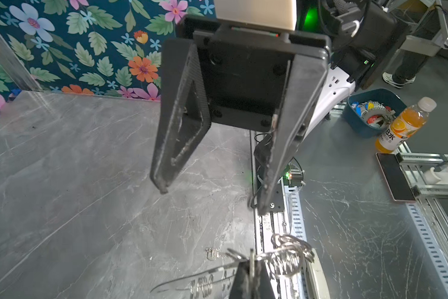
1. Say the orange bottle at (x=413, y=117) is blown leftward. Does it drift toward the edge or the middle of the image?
the middle
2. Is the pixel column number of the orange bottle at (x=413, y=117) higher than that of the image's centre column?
yes
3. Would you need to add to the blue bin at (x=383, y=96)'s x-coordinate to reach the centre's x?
no
